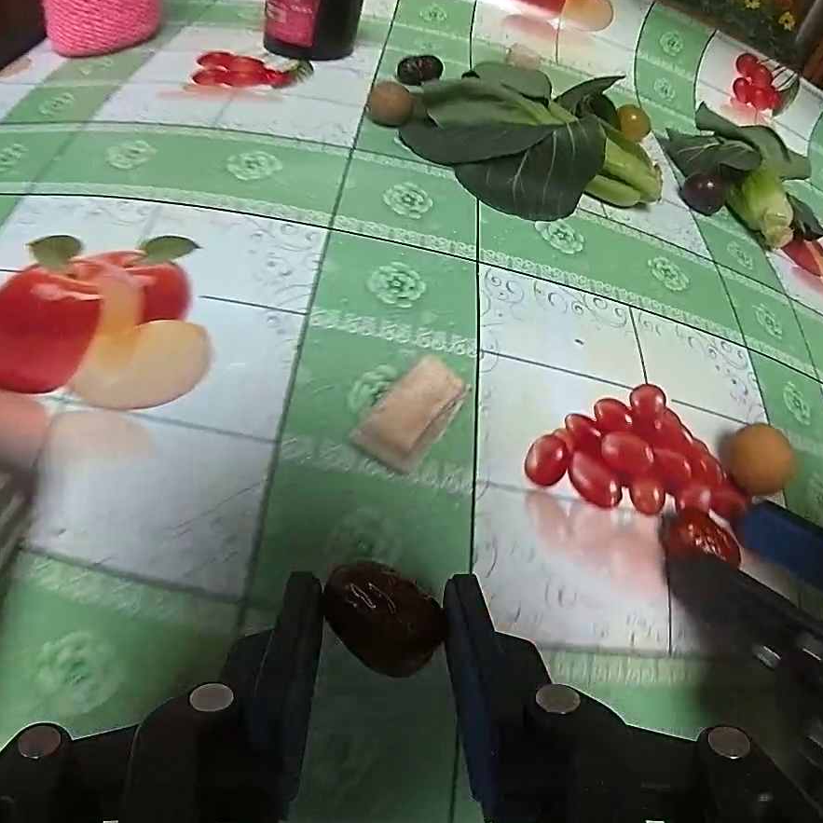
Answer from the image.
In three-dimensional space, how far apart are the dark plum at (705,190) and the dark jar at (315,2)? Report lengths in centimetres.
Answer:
It comes to 24.8 cm.
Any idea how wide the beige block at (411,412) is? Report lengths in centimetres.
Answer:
1.9 cm
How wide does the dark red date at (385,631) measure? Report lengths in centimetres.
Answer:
About 2.8 cm.
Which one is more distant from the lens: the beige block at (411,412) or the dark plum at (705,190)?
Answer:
The dark plum lies farther out.
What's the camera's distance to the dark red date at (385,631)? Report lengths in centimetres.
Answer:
I'd say 11.3 cm.
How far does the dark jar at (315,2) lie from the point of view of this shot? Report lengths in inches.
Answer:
Around 9.7 in.
